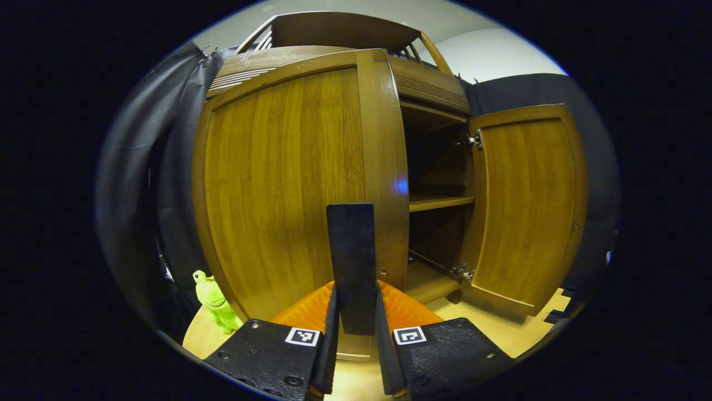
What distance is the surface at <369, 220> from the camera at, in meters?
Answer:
0.10 m.
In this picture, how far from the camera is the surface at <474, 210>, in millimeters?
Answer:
345 mm.
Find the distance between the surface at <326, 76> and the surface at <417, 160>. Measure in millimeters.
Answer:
446 mm.
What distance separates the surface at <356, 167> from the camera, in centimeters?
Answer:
14 cm.
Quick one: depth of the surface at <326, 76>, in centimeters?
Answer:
13 cm.
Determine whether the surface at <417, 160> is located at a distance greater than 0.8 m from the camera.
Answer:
No.
